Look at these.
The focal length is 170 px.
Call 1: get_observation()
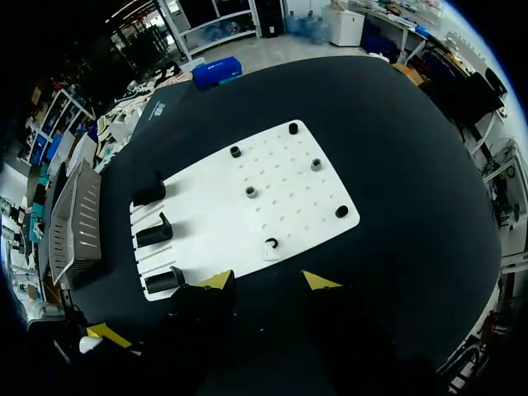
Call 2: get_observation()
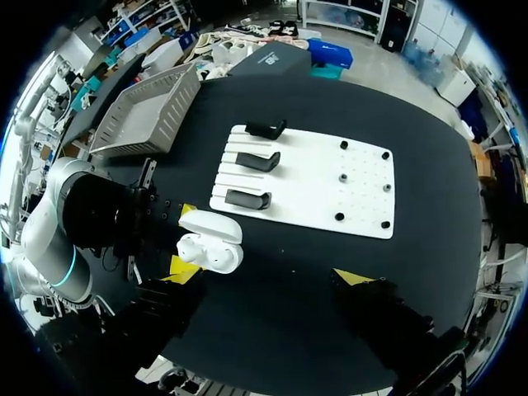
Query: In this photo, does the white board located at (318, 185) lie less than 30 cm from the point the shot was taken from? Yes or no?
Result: yes
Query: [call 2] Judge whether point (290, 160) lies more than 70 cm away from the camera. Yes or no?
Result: no
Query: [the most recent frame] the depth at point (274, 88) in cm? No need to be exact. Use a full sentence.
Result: Point (274, 88) lies at roughly 32 cm from the camera.
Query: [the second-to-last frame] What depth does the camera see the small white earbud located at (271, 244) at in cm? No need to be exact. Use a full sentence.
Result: The depth of the small white earbud located at (271, 244) is 17 cm.
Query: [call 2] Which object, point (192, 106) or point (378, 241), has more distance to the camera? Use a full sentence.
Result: For point (192, 106) versus point (378, 241), the deeper object is point (192, 106).
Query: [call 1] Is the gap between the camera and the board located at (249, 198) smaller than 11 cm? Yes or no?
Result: no
